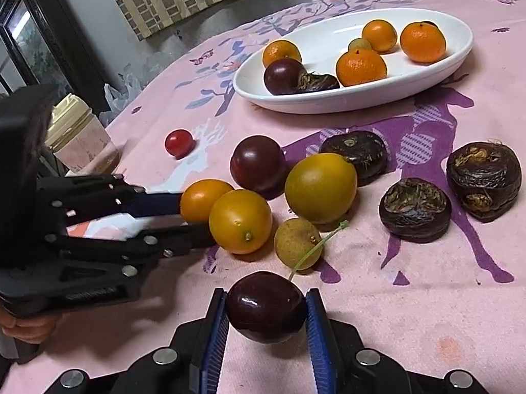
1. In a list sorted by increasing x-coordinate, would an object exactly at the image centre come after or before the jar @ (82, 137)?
after
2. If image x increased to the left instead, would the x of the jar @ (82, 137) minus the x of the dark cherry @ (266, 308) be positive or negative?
positive
